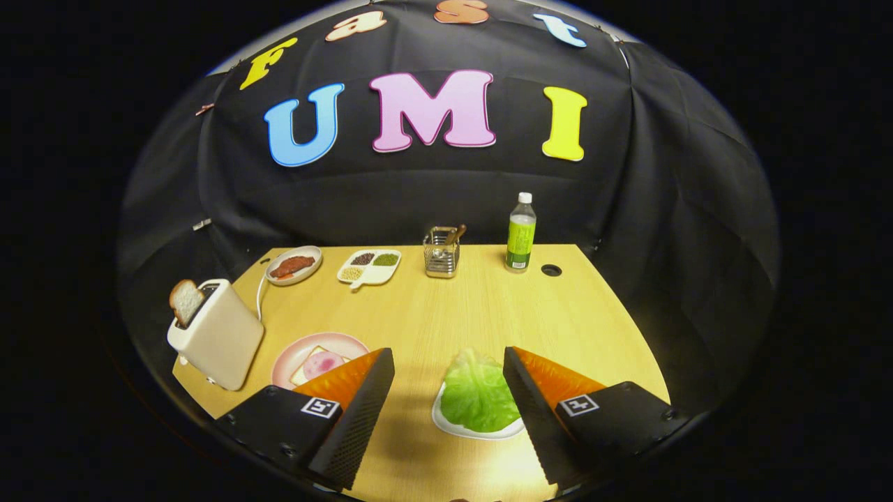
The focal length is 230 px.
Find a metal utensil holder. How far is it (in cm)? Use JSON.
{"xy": [441, 252], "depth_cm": 52.7}
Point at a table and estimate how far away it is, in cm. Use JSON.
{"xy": [453, 307], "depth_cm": 46.0}
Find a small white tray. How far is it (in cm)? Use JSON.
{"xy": [446, 422], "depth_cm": 22.0}
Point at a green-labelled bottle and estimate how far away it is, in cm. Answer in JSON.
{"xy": [520, 233], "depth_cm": 49.4}
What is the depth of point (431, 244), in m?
0.546
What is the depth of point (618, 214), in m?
0.712
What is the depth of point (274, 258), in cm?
69.4
